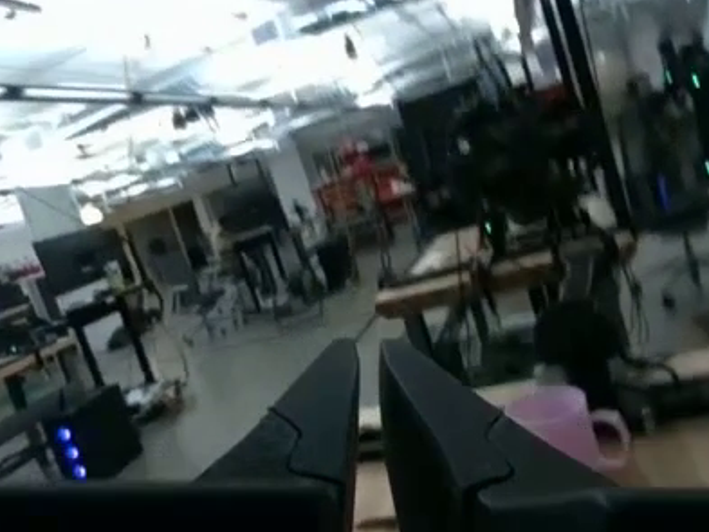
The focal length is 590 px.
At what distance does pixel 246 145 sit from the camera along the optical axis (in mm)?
5889

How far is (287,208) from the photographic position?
19.714 ft

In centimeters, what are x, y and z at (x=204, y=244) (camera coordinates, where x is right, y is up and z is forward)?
(-154.0, 22.1, 590.9)

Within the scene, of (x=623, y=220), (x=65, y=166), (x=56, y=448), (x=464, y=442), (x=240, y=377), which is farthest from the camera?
(x=65, y=166)

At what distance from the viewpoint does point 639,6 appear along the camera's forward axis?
4117mm

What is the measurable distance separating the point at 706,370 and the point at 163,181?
18.389 ft

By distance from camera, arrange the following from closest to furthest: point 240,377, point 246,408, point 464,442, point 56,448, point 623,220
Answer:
point 464,442 < point 623,220 < point 56,448 < point 246,408 < point 240,377

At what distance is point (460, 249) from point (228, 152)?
4.26 metres

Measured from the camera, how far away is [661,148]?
2.15 m

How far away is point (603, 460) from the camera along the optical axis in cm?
67.1

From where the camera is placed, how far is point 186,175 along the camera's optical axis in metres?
5.80

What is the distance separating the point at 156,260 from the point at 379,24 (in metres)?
3.19

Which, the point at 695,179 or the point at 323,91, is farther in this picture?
the point at 323,91

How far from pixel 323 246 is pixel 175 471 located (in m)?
3.27

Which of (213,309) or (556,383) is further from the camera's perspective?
(213,309)

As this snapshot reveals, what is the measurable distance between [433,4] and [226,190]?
8.812 feet

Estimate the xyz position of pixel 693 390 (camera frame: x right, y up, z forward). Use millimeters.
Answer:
(408, -151, 724)

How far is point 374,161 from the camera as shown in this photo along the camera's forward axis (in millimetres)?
5971

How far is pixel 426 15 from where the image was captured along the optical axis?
560.2 centimetres

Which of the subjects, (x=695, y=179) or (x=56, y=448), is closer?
(x=695, y=179)

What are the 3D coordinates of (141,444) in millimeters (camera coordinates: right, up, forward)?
(-1386, -1160, 3705)

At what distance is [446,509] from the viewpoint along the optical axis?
75 millimetres

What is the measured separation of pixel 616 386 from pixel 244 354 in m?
4.54
